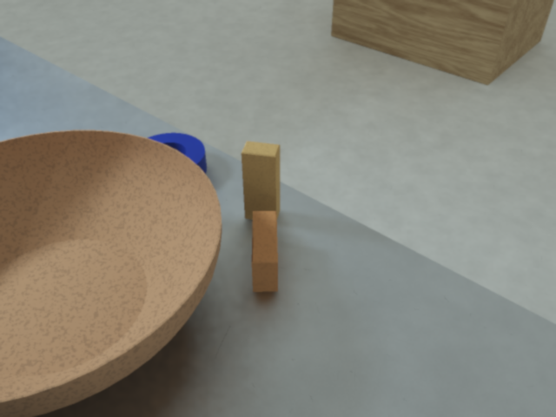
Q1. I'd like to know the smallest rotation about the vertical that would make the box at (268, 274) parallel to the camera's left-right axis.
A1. about 89 deg

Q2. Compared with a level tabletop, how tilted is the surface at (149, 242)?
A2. about 28 deg

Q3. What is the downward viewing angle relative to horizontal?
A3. about 40 deg

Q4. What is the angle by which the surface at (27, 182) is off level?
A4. about 52 deg

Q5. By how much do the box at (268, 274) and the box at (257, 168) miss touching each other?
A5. about 1.9 cm

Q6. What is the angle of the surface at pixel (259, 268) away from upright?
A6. about 0 deg

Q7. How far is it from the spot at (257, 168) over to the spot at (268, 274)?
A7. about 8.0 cm

